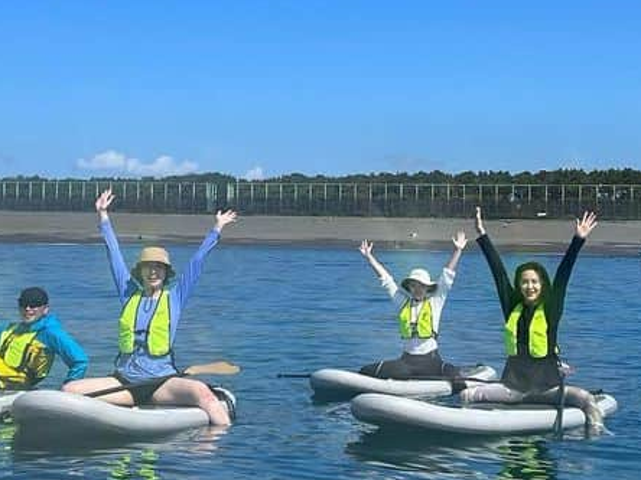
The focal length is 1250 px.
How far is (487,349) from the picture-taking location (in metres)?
24.1

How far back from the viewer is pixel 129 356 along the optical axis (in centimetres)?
1401

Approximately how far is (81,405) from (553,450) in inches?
200

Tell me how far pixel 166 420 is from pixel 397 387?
3.94m

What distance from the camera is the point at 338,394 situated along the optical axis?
1708cm

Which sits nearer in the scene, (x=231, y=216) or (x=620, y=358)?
(x=231, y=216)

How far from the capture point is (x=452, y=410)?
46.1 feet

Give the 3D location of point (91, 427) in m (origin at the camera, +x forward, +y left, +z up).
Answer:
(13.09, 2.38, -1.95)

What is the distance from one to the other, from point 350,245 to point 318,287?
24727 millimetres

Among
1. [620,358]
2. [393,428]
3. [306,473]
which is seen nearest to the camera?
[306,473]

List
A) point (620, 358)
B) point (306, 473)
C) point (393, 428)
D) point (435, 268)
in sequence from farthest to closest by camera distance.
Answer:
point (435, 268) → point (620, 358) → point (393, 428) → point (306, 473)

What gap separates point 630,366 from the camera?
2171 cm

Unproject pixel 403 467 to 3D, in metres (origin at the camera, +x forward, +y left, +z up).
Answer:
(12.77, -0.84, -2.31)

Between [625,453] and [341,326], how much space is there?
14545 mm

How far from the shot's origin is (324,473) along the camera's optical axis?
12.4m

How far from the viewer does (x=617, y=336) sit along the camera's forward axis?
27203mm

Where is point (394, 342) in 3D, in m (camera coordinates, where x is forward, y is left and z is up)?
(25.08, -1.48, -2.04)

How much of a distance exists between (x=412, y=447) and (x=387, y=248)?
51.3m

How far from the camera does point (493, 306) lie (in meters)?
35.1

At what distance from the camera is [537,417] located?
1423cm

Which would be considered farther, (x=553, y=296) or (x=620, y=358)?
(x=620, y=358)

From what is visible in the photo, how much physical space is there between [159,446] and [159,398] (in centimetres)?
88

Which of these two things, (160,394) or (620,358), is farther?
(620,358)
